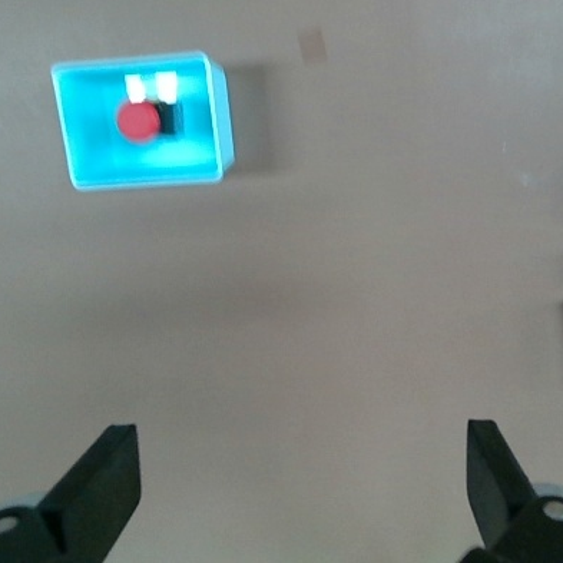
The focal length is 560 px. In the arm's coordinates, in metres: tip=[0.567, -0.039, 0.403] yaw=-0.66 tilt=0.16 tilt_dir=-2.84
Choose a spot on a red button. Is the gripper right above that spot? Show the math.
Red button: at (138, 118)
Where the gripper would land: (367, 199)
Offset right in the picture: about -0.194 m
Offset up in the picture: about 0.087 m
Picture right, in the arm's axes = (cos(yaw), sin(yaw)) = (cos(-0.66), sin(-0.66)) = (0.790, -0.613)
Picture up, in the arm's axes = (-sin(yaw), cos(yaw)) = (0.613, 0.790)
Move = offset right * picture right + offset up * picture up = -0.194 * (0.790, -0.613) + 0.087 * (0.613, 0.790) = (-0.100, 0.188) m
Target = tip + move = (0.567, -0.039) + (-0.100, 0.188) = (0.467, 0.149) m
Distance to move = sqrt((-0.100)^2 + 0.188^2) = 0.213 m
Lined up (within 0.02 m)? 0.213 >= 0.02, so no
